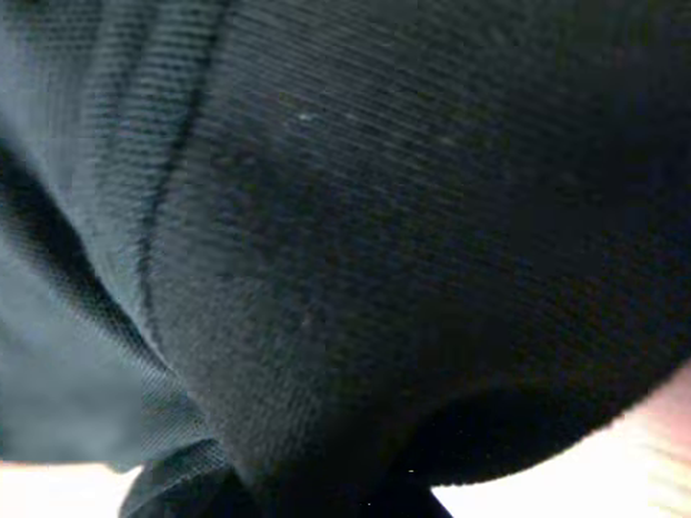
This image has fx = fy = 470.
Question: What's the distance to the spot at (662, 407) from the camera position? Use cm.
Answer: ~9.6 centimeters

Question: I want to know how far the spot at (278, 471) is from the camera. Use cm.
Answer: ~6.6 centimeters

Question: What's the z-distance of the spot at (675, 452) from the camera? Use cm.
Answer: ~9.7 centimeters

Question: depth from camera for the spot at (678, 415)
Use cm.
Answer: ~9.5 centimeters

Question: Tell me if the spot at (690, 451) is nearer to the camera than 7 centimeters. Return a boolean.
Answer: false

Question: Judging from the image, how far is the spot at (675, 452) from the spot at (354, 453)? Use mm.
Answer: ~69 millimeters

